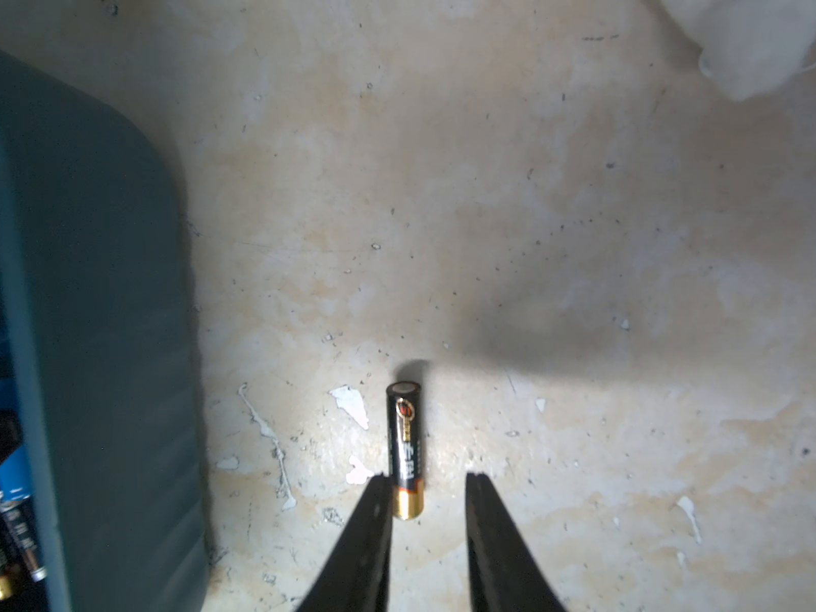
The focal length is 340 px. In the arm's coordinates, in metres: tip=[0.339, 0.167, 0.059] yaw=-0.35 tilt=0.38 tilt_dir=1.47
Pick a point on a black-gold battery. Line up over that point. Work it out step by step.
Black-gold battery: pixel (405, 439)
Going straight down, the gripper lands at: (435, 421)
Gap right in the picture ≈ -0.011 m
Gap up in the picture ≈ -0.002 m
Picture right, in the arm's axes = (cos(yaw), sin(yaw)) = (cos(-0.35), sin(-0.35)) = (0.939, -0.343)
Picture up, in the arm's axes = (-sin(yaw), cos(yaw)) = (0.343, 0.939)
Move = gap right * picture right + gap up * picture up = -0.011 * (0.939, -0.343) + (-0.002) * (0.343, 0.939) = (-0.011, 0.002) m
Target = tip + move = (0.339, 0.167) + (-0.011, 0.002) = (0.328, 0.169) m
Length of the move = sqrt((-0.011)^2 + 0.002^2) = 0.011 m
Lined up before moving (within 0.02 m)? 0.011 < 0.02, so yes
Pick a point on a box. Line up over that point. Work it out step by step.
Box: pixel (99, 319)
Going straight down, the gripper lands at: (435, 421)
Gap right in the picture ≈ -0.091 m
Gap up in the picture ≈ 0.046 m
Picture right, in the arm's axes = (cos(yaw), sin(yaw)) = (cos(-0.35), sin(-0.35)) = (0.939, -0.343)
Picture up, in the arm's axes = (-sin(yaw), cos(yaw)) = (0.343, 0.939)
Move = gap right * picture right + gap up * picture up = -0.091 * (0.939, -0.343) + 0.046 * (0.343, 0.939) = (-0.070, 0.074) m
Target = tip + move = (0.339, 0.167) + (-0.070, 0.074) = (0.269, 0.241) m
Length of the move = sqrt((-0.070)^2 + 0.074^2) = 0.102 m
Lined up before moving (within 0.02 m)? 0.102 >= 0.02, so no
